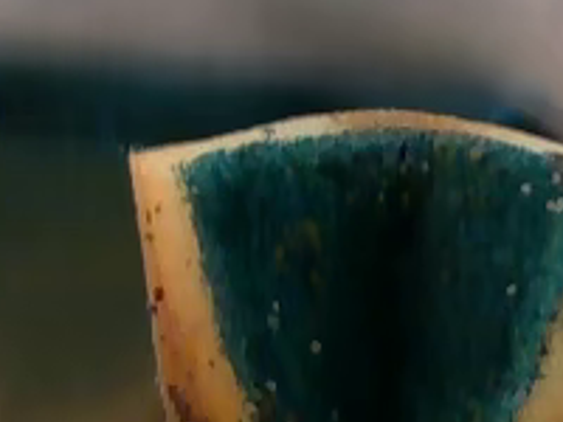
Q: Depth estimate for the surface at (499, 398), please.
Options: 1.9 inches | 1.1 inches | 0.6 inches | 3.3 inches
A: 3.3 inches
Q: How far off is the surface at (116, 215) from the surface at (502, 409)?
Options: 3.9 inches | 1.9 inches | 7.9 inches
A: 7.9 inches
Q: How far back from the lens is the surface at (401, 178)?
Options: 3.4 inches | 6.4 inches
A: 3.4 inches
Q: Based on this photo, what's the distance between the surface at (401, 178) and the surface at (350, 15)?
Options: 8.8 inches | 5.4 inches
A: 8.8 inches
Q: Between the surface at (502, 409) and the surface at (350, 15), which is further from where the shot was taken?
Options: the surface at (350, 15) | the surface at (502, 409)
A: the surface at (350, 15)
Q: At what distance from the camera does the surface at (66, 302) appear?
Options: 3.0 inches | 10.3 inches | 5.5 inches
A: 10.3 inches
